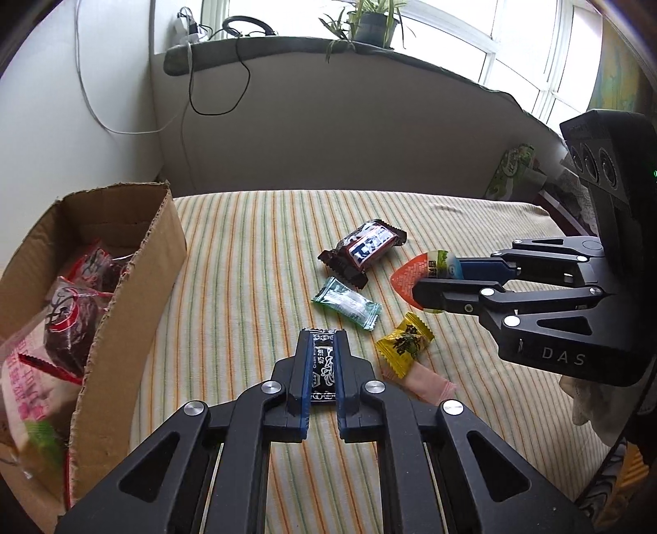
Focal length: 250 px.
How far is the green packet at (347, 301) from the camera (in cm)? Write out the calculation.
True size ≈ 4.4 cm
Edge pixels: (322, 288), (377, 318)
Apparent size = sqrt((377 - 322)^2 + (318 - 288)^2) = 63 px
Depth = focal length * true size / apparent size = 250 * 4.4 / 63 = 17.5 cm
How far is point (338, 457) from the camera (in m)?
0.110
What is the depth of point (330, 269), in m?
0.198
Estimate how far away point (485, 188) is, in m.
0.790
